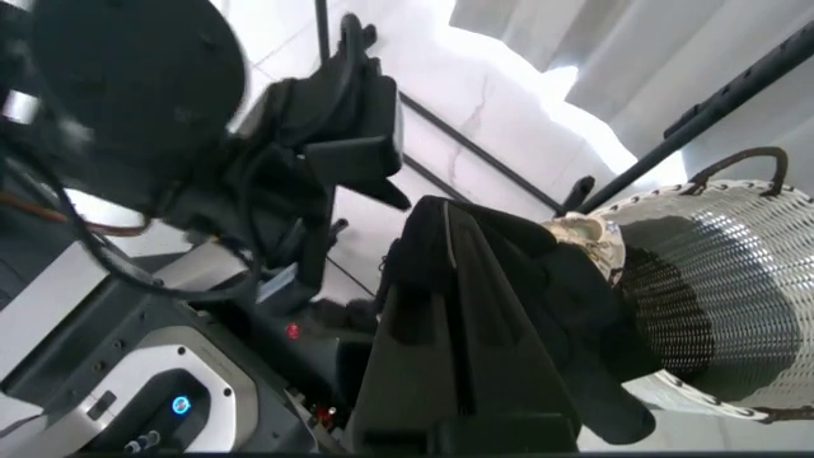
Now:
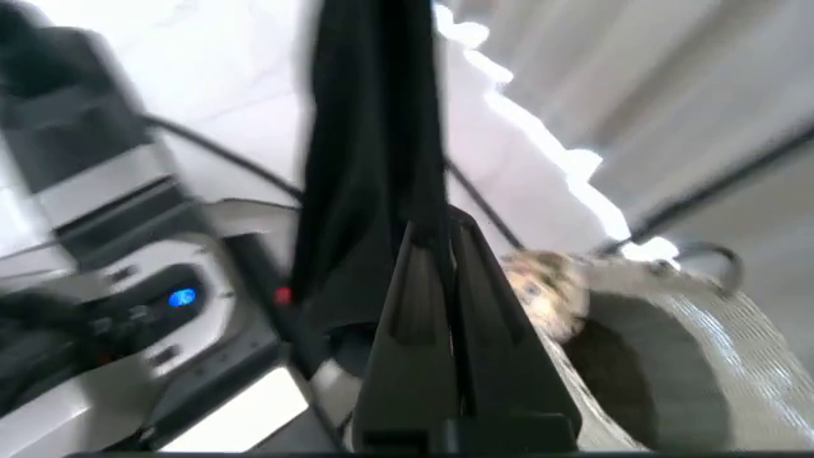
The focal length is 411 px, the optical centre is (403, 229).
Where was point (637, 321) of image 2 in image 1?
[671, 236]
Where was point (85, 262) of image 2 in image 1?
[55, 402]
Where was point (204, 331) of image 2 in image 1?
[217, 441]
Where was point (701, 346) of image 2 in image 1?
[747, 247]
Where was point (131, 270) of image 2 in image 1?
[108, 398]
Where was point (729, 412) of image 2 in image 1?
[789, 308]
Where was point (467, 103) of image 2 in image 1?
[425, 41]
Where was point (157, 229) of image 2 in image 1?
[123, 335]
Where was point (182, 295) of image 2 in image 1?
[176, 405]
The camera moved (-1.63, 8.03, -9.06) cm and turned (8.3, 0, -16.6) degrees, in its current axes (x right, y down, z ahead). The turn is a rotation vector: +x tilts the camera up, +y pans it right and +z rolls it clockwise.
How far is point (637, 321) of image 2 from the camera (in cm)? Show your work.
In image 1: (671, 236)
Lens distortion: small
With the camera's turn undone = (671, 236) rotated by (-8.3, 0, 16.6) degrees = (656, 374)
Parallax in y = 374 − 321 = 53 px
Pixels from centre = 374 − 229 = 145 px
Depth = (focal length × move down − pixels from centre × move ahead) / parallax = (411 × 8.03 − 145 × (-9.06)) / 53 = (3300.33 − (-1313.7)) / 53 = 4614.03 / 53 = 87.1 cm
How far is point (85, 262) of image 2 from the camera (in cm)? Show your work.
In image 1: (55, 402)
Lens distortion: small
With the camera's turn undone = (55, 402) rotated by (-8.3, 0, 16.6) degrees = (-10, 359)
Parallax in y = 359 − 262 = 97 px
Pixels from centre = 359 − 229 = 130 px
Depth = (focal length × move down − pixels from centre × move ahead) / parallax = (411 × 8.03 − 130 × (-9.06)) / 97 = (3300.33 − (-1177.8)) / 97 = 4478.13 / 97 = 46.2 cm
